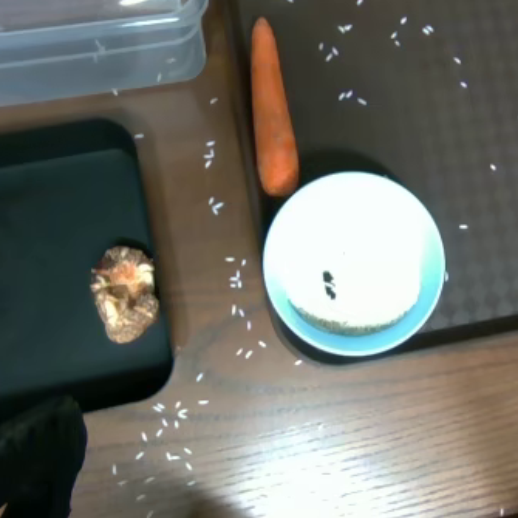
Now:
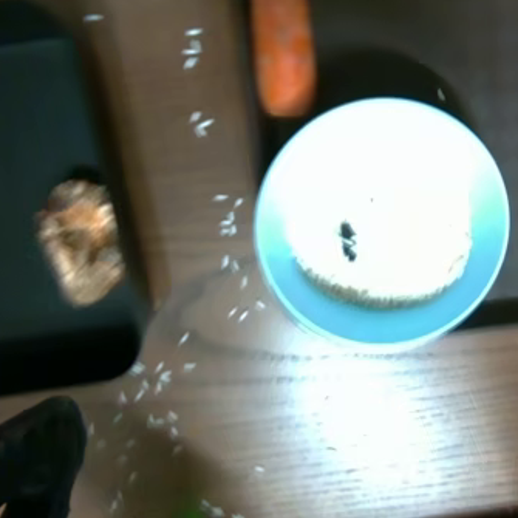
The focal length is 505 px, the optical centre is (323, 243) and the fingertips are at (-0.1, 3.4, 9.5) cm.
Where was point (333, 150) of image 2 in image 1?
[315, 213]
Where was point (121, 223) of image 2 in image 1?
[155, 278]
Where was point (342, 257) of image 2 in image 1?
[326, 296]
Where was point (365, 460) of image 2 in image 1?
[355, 483]
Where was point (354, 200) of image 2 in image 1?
[332, 252]
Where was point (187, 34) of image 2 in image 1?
[207, 145]
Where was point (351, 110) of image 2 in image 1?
[327, 181]
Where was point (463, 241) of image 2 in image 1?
[414, 276]
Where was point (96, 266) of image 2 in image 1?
[135, 310]
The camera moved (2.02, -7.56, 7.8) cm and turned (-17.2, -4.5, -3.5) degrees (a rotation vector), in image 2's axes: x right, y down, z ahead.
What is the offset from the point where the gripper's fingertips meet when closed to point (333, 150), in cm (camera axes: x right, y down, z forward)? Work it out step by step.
In image 1: (315, 213)
Lens distortion: small
With the camera's turn undone = (315, 213) rotated by (17.2, 4.5, 3.5) degrees = (363, 54)
Disparity in y = 54 − 150 = -96 px
Pixels from centre = 54 − 243 = -189 px
Depth = (focal length × move down − pixels from centre × move ahead) ÷ disparity = (505 × (-7.56) − (-189) × 7.8) ÷ (-96) = (-3817.8 − (-1474.2)) ÷ (-96) = -2343.6 ÷ (-96) = 24.4 cm
Right of the camera = (x − centre x) × depth ÷ focal length = (333 − 323) × 24.4 ÷ 505 = 0.5 cm
Down from the camera = (y − centre y) × depth ÷ focal length = (150 − 243) × 24.4 ÷ 505 = -4.5 cm
Offset = (right, down, depth) − fingertips = (0.5, -4.5, 24.4) − (-0.1, 3.4, 9.5) = (0.6, -7.9, 14.9) cm
Would the fingertips close on that exact spot? no
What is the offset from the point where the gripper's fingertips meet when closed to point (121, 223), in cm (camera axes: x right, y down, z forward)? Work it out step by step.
In image 1: (155, 278)
Lens distortion: small
With the camera's turn undone = (155, 278) rotated by (17.2, 4.5, 3.5) degrees = (197, 116)
Disparity in y = 116 − 223 = -107 px
Pixels from centre = 116 − 243 = -127 px
Depth = (focal length × move down − pixels from centre × move ahead) ÷ disparity = (505 × (-7.56) − (-127) × 7.8) ÷ (-107) = (-3817.8 − (-990.6)) ÷ (-107) = -2827.2 ÷ (-107) = 26.4 cm
Right of the camera ≈ -10.7 cm
Down from the camera ≈ -1.1 cm
Offset = (right, down, depth) − fingertips = (-10.7, -1.1, 26.4) − (-0.1, 3.4, 9.5) = (-10.6, -4.5, 16.9) cm
Would the fingertips close on that exact spot? no
